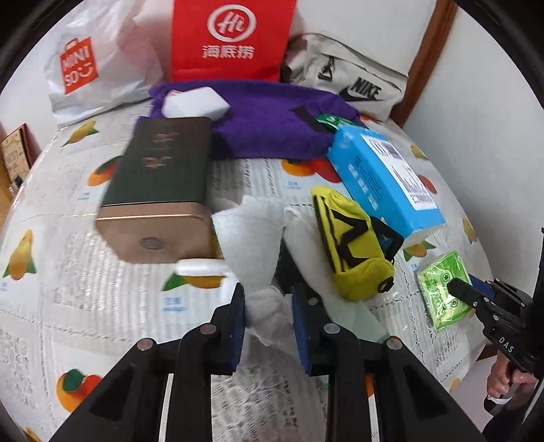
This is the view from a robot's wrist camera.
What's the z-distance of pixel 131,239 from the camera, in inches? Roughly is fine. 5 in
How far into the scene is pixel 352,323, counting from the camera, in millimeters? 150 mm
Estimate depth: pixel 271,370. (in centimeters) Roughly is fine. 13 cm
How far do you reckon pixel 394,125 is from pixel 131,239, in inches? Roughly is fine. 27 in
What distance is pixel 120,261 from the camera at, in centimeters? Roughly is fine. 14 cm
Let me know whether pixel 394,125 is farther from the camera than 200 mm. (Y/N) Y
